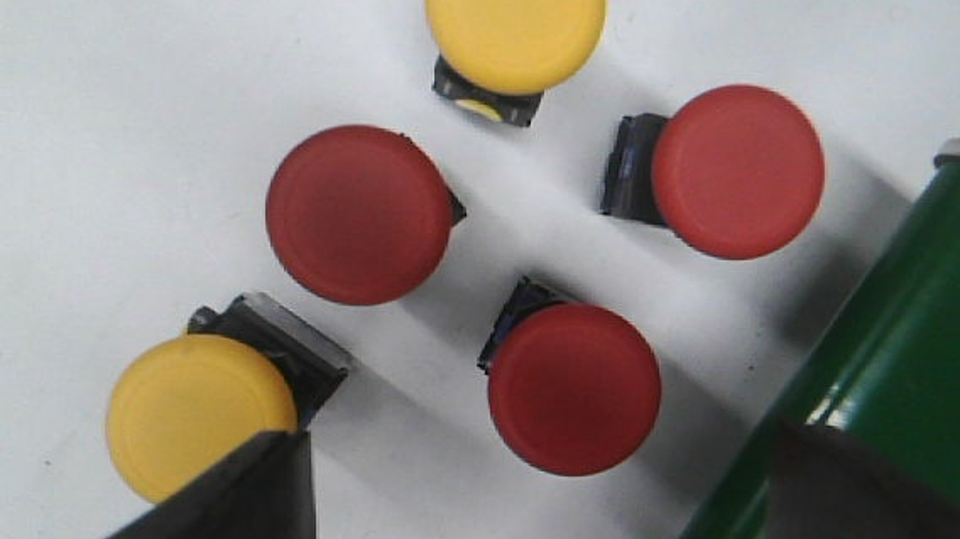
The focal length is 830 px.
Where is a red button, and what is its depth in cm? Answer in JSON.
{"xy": [359, 201], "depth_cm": 17.3}
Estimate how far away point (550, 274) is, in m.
0.254
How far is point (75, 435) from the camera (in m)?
0.245
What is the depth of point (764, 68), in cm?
25.4
